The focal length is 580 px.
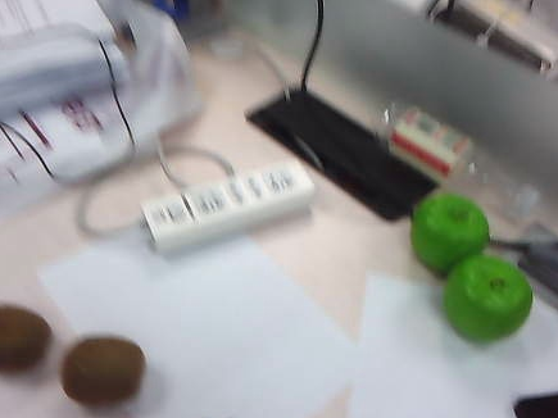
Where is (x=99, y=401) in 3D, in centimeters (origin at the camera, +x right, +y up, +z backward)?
(-15.5, -16.7, -50.6)

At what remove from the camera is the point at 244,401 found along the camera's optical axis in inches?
21.11

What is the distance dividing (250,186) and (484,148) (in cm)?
29.6

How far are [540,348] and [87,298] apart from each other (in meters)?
0.461

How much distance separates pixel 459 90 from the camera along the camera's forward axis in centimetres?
70.6

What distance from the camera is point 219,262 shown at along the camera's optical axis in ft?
2.104

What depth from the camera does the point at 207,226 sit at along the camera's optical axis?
636mm

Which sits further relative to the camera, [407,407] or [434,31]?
[434,31]

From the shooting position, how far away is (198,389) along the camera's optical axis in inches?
21.36

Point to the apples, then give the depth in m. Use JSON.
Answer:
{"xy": [468, 266], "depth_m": 0.566}

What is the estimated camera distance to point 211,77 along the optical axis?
0.865 metres

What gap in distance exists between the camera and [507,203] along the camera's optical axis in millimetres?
675

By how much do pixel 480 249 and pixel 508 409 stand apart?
15.4cm

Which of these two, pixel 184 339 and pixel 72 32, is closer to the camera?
pixel 184 339

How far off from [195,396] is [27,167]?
13.44 inches

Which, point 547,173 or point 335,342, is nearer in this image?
point 335,342

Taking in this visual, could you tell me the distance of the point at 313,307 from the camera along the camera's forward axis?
1.997ft

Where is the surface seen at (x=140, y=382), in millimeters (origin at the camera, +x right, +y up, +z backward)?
(-122, -153, -514)
